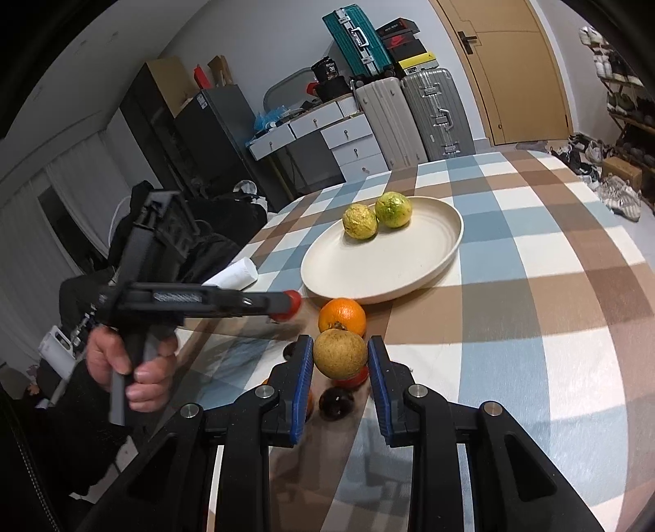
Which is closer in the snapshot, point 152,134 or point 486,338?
point 486,338

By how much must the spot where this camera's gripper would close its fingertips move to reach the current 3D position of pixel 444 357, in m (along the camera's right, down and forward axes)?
(0.076, 0.019, 0.038)

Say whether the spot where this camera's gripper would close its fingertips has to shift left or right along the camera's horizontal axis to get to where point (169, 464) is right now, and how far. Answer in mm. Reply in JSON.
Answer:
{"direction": "left", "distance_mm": 48}

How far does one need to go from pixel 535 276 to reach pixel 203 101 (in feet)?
7.849

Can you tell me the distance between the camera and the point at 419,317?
0.207m

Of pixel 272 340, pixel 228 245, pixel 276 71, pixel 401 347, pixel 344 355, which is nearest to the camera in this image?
pixel 344 355

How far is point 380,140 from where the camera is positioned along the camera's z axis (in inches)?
60.50

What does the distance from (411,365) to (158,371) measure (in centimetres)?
22.0

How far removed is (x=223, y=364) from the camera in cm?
27.6

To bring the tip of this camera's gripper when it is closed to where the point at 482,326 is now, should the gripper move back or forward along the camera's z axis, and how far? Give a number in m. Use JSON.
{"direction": "forward", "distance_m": 0.041}

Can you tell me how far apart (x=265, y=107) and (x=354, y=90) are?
100.8cm

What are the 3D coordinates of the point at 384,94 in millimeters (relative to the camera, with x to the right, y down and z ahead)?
(294, -1228, 1280)

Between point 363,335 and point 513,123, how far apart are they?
256.5 cm

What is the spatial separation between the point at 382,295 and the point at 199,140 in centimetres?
241.3

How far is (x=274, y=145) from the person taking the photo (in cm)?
172.2

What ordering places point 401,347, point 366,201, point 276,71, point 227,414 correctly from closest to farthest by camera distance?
point 227,414 → point 401,347 → point 366,201 → point 276,71

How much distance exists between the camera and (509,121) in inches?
60.18

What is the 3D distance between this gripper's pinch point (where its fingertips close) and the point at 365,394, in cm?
6.7

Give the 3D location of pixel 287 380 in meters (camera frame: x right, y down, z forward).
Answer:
(-0.018, 0.035, 0.085)

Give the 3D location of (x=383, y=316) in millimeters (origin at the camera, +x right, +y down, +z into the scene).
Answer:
(40, 31, 226)

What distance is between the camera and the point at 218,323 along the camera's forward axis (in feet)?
1.177

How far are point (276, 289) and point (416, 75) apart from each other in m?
1.635

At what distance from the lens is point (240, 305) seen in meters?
0.188

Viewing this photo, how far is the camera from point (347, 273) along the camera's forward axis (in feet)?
0.972

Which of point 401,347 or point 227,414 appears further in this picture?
point 401,347

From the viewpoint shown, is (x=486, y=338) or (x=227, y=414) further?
(x=486, y=338)

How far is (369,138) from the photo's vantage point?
1542mm
